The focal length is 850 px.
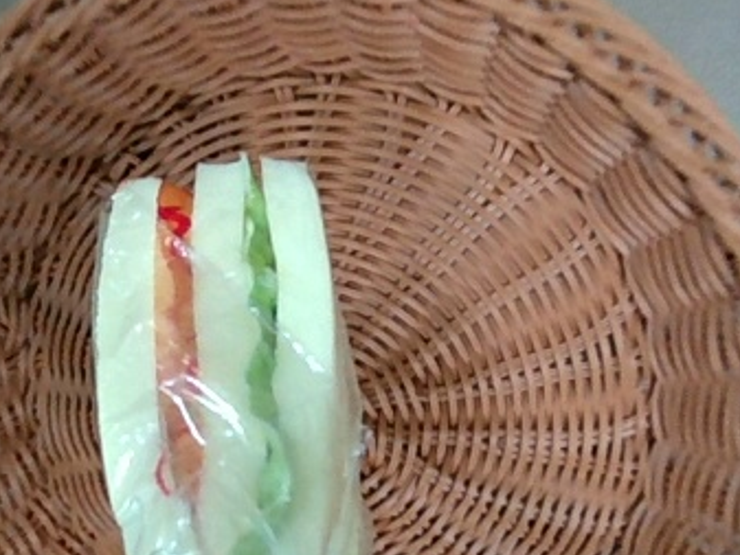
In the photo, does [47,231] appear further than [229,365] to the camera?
Yes

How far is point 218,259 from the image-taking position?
0.182 meters

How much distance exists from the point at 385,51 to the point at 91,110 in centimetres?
9.4

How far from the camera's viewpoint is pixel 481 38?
233 mm

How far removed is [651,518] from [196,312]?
17.1cm

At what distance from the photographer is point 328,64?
0.869 feet

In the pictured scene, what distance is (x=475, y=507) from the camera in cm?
28.1

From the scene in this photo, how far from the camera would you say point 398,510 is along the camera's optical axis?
0.287 meters

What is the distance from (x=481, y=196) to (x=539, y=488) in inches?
3.77

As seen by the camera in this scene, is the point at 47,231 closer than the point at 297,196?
No

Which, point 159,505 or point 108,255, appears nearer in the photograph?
point 159,505

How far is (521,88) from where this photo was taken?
241 millimetres

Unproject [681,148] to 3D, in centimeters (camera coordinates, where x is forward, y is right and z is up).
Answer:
(21.5, 7.5, 3.1)

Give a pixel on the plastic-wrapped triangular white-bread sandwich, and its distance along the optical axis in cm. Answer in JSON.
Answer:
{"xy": [220, 442], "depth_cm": 15.6}

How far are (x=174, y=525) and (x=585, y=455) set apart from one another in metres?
0.162

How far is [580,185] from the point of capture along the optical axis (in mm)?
260

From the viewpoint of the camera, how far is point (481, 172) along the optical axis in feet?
0.874

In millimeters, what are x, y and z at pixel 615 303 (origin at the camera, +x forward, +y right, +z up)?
(268, 75, -9)
